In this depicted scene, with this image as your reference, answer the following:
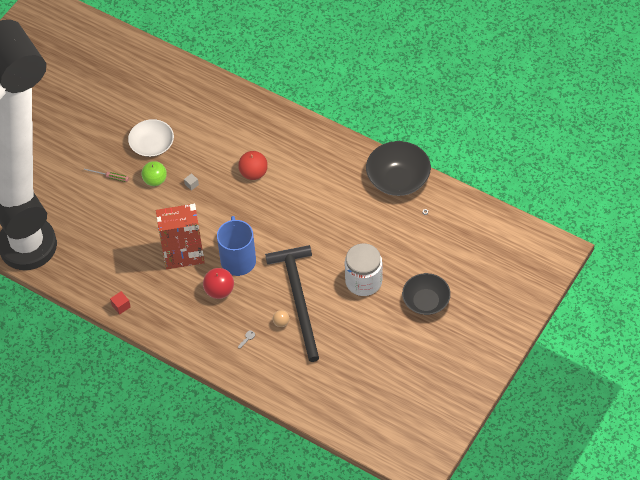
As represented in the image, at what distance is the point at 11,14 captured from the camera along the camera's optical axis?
15.764 feet

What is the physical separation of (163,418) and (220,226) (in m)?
0.867

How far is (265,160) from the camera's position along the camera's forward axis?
4455 millimetres

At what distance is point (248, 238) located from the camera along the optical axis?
4.328 m

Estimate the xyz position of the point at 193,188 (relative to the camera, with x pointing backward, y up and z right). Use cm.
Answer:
(-447.5, 12.8, -31.4)

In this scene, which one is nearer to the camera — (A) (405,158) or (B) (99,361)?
(A) (405,158)

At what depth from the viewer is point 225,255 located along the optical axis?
14.012ft

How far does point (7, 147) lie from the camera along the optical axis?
402.5 cm

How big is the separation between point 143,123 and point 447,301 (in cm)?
92.7

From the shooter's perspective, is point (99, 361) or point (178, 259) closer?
point (178, 259)

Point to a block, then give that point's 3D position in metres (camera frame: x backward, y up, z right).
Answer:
(120, 302), at (-4.265, -0.148, -0.473)

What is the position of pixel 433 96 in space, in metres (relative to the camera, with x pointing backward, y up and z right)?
(-5.515, 0.440, 0.348)

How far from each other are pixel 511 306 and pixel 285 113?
79.7cm

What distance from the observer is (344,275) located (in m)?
4.325

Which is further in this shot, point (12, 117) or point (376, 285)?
point (376, 285)

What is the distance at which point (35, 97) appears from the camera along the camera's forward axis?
4650 mm

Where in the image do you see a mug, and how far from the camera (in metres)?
(236, 247), 4.373 metres

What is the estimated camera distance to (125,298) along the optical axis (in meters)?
4.271

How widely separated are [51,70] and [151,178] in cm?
47.9
